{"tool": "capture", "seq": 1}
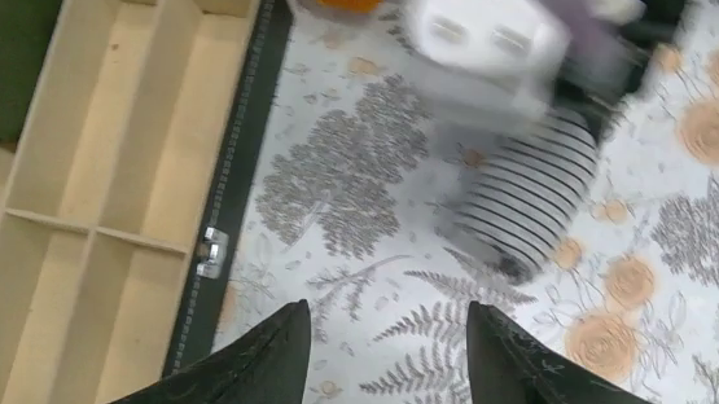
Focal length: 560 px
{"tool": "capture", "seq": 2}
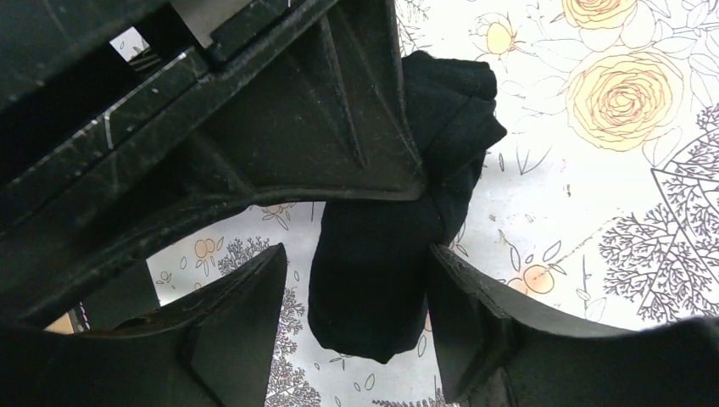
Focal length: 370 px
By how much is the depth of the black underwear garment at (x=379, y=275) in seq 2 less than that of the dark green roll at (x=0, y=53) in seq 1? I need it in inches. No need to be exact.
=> 8
